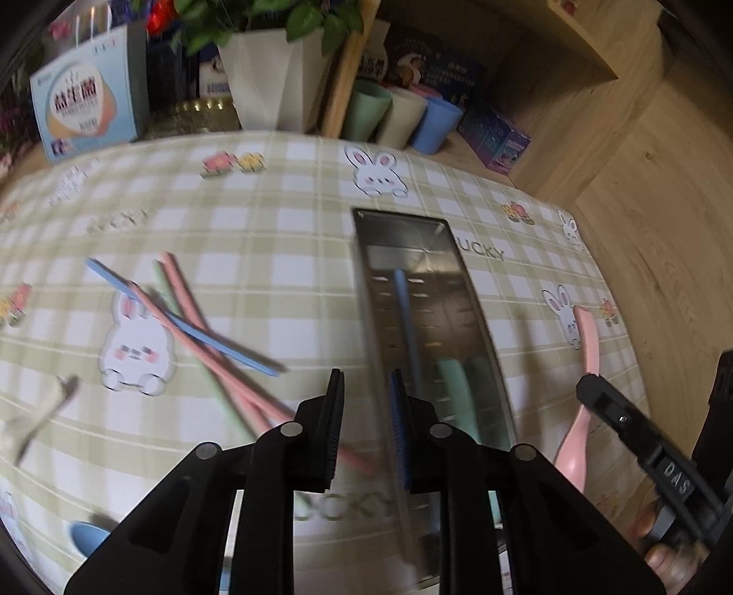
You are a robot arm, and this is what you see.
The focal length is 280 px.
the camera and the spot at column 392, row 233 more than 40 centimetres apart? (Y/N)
N.
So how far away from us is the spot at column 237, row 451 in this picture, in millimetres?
Around 68 millimetres.
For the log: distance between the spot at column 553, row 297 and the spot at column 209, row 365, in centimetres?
Around 39.5 centimetres.
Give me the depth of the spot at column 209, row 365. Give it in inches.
Around 6.4 inches.
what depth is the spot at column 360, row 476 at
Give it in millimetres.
Around 163 millimetres.
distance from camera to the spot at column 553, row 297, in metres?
Around 0.321 metres.
